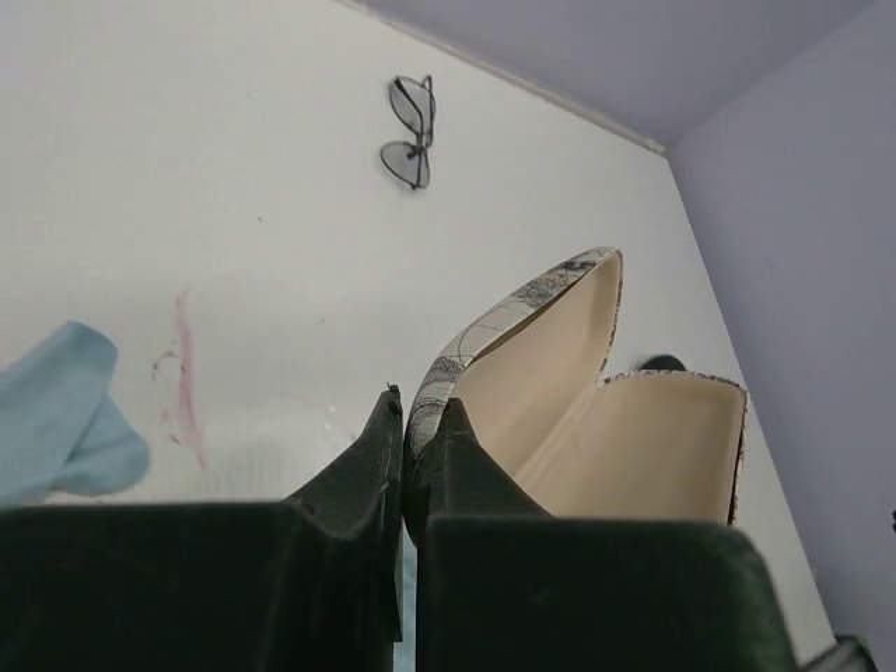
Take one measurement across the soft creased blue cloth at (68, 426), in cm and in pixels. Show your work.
Physical size ≈ 8.7 cm
Edge pixels: (58, 330), (76, 493)
Size in pixels = √((76 − 58)² + (493 − 330)²) = 164 px
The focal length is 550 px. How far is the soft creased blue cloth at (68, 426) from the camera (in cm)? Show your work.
Distance from the camera = focal length × physical size ÷ size in pixels = 550 × 8.7 ÷ 164 = 29.2 cm
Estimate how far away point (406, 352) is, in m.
0.43
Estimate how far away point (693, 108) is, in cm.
83.9
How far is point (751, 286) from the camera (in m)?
0.79
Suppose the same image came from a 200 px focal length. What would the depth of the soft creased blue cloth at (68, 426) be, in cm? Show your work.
Distance from the camera = focal length × physical size ÷ size in pixels = 200 × 8.7 ÷ 164 = 10.6 cm
